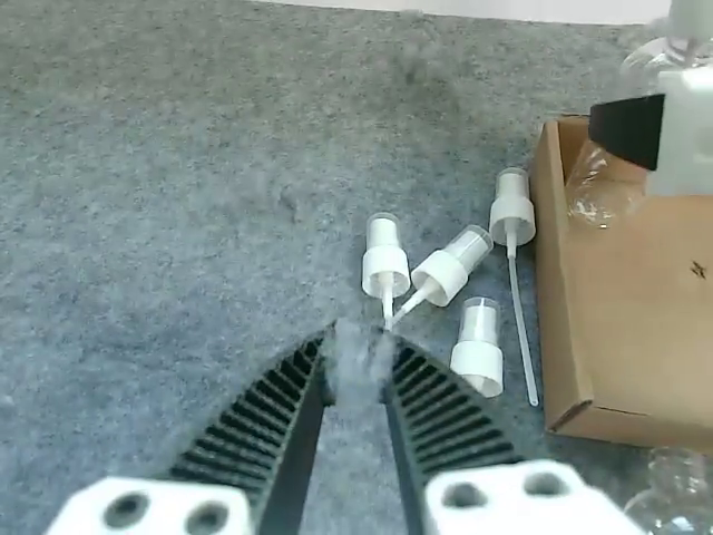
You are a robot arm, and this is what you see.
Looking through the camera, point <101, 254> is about 10.6 inches away.
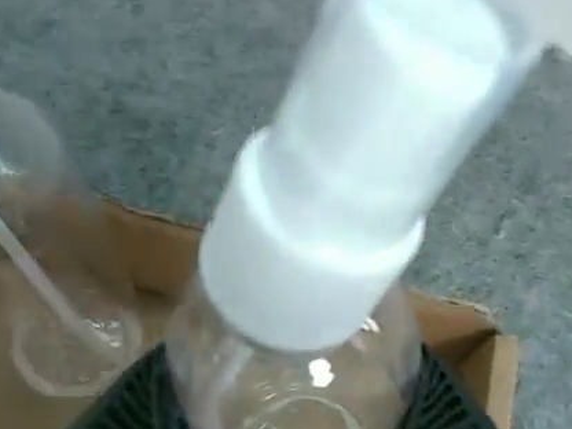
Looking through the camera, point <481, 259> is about 8.1 inches away.
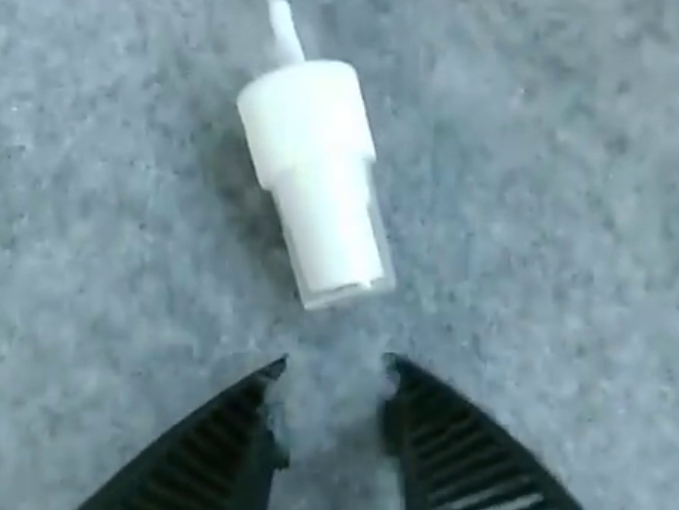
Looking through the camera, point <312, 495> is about 4.8 inches away.
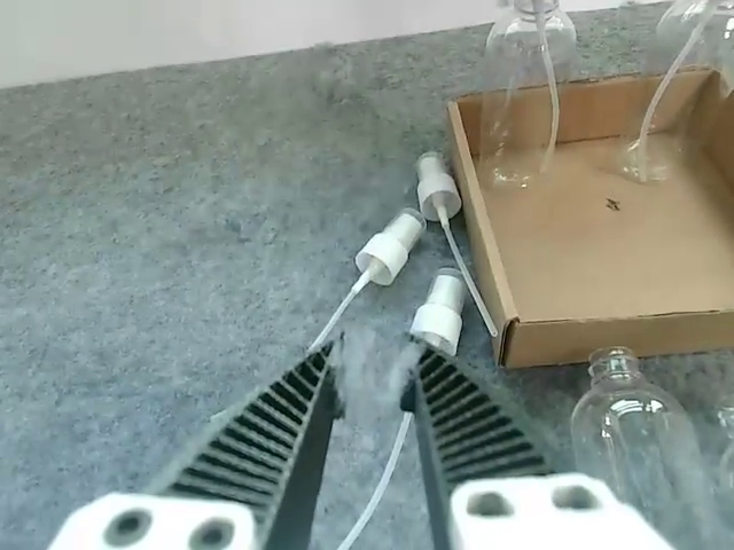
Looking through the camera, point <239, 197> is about 12.9 inches away.
